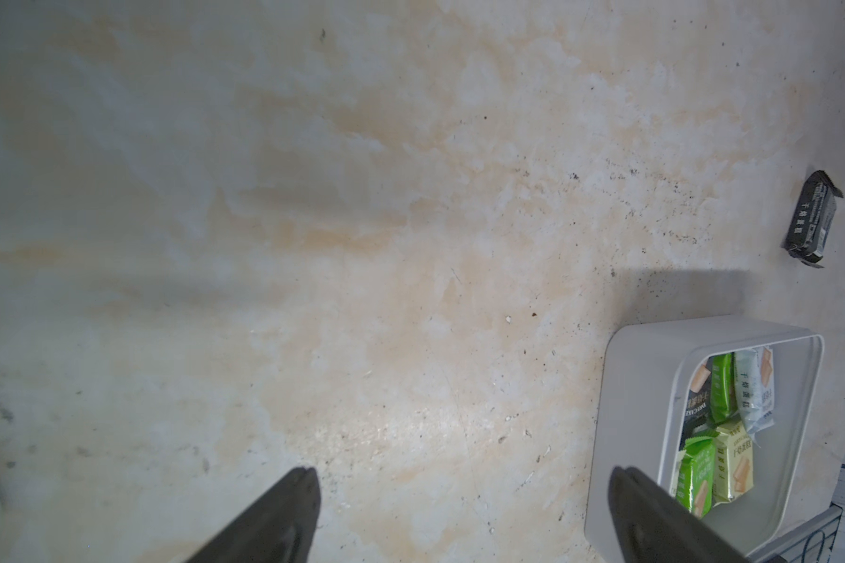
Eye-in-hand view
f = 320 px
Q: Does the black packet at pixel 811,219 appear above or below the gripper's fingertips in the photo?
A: above
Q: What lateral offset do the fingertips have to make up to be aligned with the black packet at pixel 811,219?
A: right 13.7 in
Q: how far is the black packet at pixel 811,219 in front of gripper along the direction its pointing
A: 9.2 in
